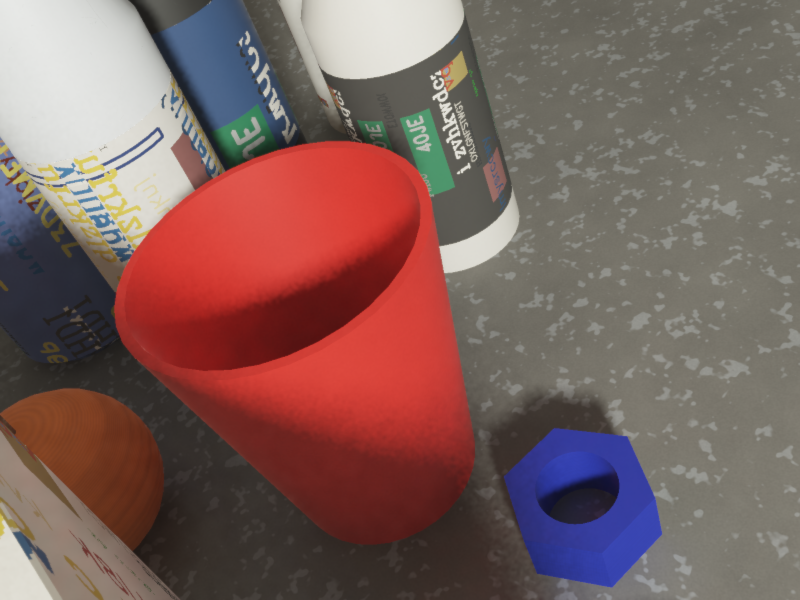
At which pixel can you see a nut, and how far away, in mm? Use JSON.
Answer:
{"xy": [599, 539], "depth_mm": 247}

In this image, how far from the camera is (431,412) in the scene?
25.5cm

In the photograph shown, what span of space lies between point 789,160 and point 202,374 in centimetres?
25.5

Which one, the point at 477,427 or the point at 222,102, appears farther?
the point at 222,102

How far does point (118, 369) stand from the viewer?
39.0 centimetres

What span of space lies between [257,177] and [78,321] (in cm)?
14.8

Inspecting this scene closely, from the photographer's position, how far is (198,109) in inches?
14.16

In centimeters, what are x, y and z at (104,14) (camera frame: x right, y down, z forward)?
(-9.1, -8.8, 27.7)

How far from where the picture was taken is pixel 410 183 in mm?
247

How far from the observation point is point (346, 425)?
0.769 ft

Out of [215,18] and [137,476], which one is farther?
[215,18]

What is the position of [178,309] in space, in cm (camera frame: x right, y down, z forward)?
(-6.6, 0.3, 27.0)

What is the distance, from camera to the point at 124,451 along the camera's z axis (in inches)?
11.52

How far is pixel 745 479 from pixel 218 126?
0.778 ft

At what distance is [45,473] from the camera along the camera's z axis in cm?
21.0

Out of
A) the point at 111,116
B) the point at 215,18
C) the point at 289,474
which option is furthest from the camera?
the point at 215,18

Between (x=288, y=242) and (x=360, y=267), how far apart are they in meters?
0.025

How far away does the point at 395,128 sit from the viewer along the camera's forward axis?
12.61 inches
